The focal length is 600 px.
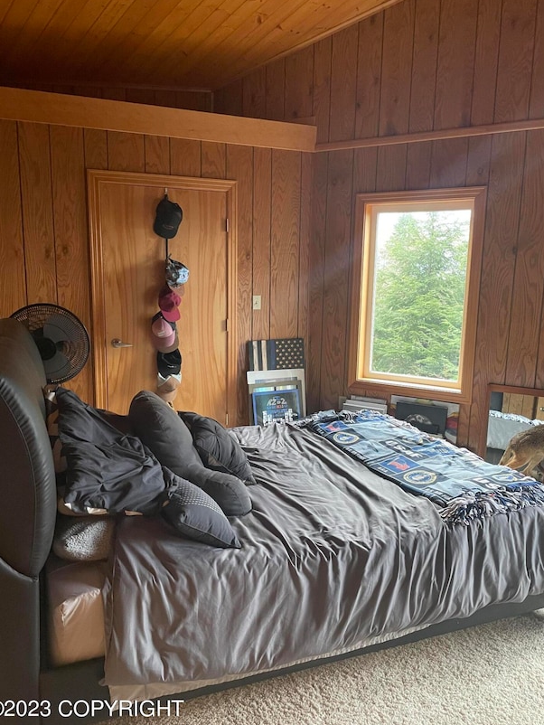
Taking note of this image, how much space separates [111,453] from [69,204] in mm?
2222

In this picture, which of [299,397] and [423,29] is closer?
[423,29]

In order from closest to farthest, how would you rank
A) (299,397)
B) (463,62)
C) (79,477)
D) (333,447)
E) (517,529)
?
(79,477) < (517,529) < (333,447) < (463,62) < (299,397)

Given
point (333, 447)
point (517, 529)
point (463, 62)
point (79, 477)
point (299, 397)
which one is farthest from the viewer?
point (299, 397)

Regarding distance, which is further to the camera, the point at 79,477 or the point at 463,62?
the point at 463,62

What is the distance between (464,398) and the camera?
13.2ft

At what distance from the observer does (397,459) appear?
112 inches

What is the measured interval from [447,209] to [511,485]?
85.1 inches

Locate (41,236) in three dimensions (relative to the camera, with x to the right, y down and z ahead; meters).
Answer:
(-1.40, -0.77, 3.66)

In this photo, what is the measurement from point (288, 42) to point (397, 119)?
3.02 ft

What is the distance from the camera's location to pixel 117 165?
3776 mm

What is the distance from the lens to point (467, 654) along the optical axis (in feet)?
7.58

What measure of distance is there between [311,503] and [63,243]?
2.35m

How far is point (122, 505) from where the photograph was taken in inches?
74.1

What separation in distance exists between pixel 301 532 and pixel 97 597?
2.36 ft

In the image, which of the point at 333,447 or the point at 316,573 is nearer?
the point at 316,573

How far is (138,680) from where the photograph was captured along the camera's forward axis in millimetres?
1769

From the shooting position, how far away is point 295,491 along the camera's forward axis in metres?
2.51

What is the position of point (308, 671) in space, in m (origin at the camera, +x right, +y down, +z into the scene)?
(0.13, 1.12, 2.20)

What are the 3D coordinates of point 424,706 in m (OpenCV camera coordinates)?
(0.51, 1.16, 2.04)

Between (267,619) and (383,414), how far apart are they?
2.08m

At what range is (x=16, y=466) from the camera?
5.26 ft

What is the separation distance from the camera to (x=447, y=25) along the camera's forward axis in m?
3.73
